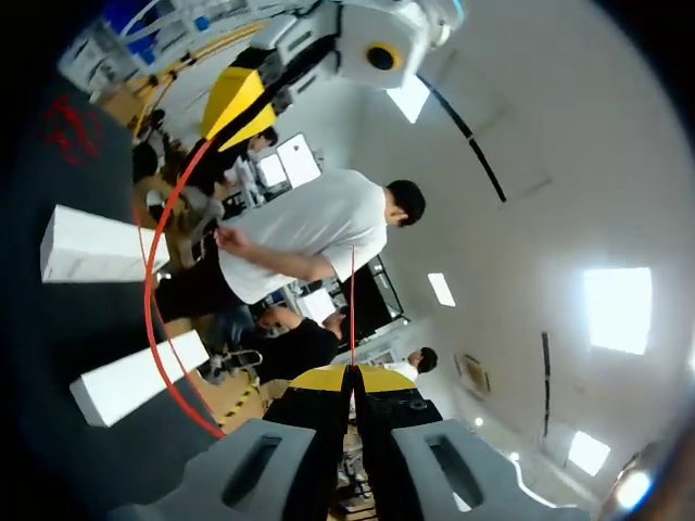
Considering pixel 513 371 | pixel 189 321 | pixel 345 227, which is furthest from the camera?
pixel 513 371

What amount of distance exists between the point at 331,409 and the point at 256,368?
141.5 cm

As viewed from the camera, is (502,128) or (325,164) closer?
(502,128)

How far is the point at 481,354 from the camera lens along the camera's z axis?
9.476 feet

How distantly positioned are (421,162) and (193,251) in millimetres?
2564

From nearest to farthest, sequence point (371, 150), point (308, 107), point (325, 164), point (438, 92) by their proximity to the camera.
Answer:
point (438, 92) < point (308, 107) < point (371, 150) < point (325, 164)

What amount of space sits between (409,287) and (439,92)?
13.451 feet

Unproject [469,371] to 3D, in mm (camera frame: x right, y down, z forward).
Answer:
(2090, 1915, 3419)

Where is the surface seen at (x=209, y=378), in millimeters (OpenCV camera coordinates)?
(-1046, 817, 1266)

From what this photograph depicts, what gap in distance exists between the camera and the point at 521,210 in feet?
4.596

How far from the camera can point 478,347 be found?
2925 millimetres

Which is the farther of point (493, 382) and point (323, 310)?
point (493, 382)

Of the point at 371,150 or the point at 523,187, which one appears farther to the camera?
the point at 371,150

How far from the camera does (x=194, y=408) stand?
329mm

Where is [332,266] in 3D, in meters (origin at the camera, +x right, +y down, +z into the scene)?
(-0.073, 0.004, 0.811)

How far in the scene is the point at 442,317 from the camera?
3.923 metres

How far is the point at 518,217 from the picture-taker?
1.475 m

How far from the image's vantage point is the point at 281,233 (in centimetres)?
80.7

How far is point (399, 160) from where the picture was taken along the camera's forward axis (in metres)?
3.042

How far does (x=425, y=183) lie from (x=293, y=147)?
5.497 feet

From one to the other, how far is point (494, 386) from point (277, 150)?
444.5 cm

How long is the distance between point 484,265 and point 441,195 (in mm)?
953

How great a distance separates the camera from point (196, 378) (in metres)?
1.132
